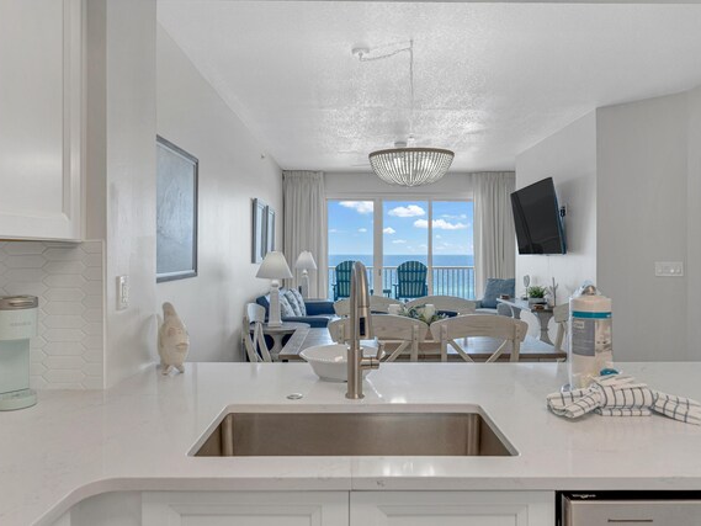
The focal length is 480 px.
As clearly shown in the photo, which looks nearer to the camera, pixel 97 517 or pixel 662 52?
pixel 97 517

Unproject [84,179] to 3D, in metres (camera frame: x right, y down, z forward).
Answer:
(-0.76, -0.24, 1.39)

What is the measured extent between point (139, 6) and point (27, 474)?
4.69ft

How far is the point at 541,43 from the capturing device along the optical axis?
9.79 feet

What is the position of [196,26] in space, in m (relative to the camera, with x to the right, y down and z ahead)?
(-0.88, -1.35, 2.76)

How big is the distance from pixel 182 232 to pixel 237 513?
91.9 inches

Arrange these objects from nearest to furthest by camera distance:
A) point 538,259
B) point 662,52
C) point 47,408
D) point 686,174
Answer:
point 47,408 → point 662,52 → point 686,174 → point 538,259

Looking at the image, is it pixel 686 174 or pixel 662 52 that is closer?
pixel 662 52

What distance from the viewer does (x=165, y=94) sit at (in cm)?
275

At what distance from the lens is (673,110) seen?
402 cm

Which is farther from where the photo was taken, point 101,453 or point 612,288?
point 612,288

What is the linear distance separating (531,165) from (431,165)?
2.70 meters

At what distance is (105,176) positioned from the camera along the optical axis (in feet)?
4.59

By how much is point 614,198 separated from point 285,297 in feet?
11.2

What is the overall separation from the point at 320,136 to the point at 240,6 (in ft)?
9.19

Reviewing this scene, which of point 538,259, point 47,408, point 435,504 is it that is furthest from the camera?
point 538,259

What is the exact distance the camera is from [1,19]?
3.35ft

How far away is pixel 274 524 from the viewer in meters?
0.92

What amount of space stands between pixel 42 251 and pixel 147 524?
0.88 meters

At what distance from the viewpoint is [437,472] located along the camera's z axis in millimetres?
902

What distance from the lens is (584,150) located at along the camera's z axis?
457cm

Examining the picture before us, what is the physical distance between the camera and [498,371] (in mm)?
1638

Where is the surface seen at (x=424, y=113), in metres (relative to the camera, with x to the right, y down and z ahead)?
(0.69, -1.38, 4.47)
